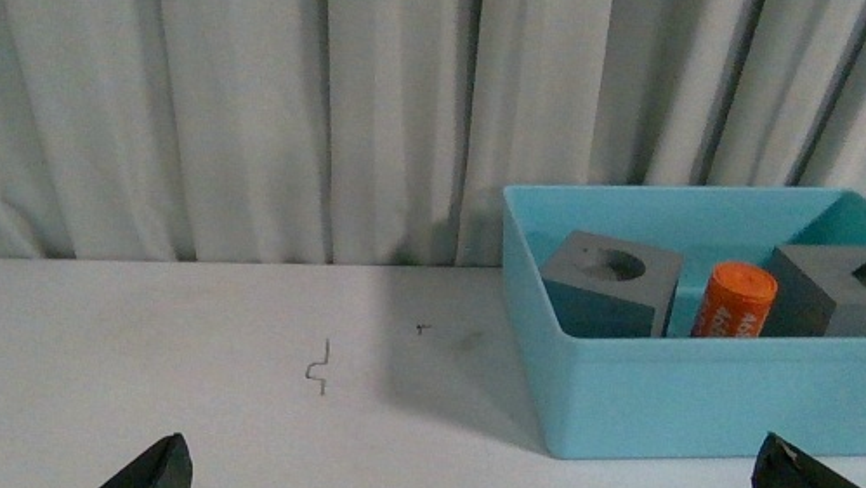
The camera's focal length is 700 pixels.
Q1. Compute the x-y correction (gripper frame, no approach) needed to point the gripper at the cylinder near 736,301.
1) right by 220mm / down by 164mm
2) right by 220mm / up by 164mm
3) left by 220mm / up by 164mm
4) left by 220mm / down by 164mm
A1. 1)

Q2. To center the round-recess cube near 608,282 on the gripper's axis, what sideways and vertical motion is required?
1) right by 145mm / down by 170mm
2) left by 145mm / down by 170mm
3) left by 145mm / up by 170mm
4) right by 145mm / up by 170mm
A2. 1)

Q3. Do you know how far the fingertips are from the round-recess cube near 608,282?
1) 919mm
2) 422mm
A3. 2)

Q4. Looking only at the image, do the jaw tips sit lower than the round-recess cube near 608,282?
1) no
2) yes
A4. 2)

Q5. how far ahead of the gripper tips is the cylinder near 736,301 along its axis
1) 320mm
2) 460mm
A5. 1)

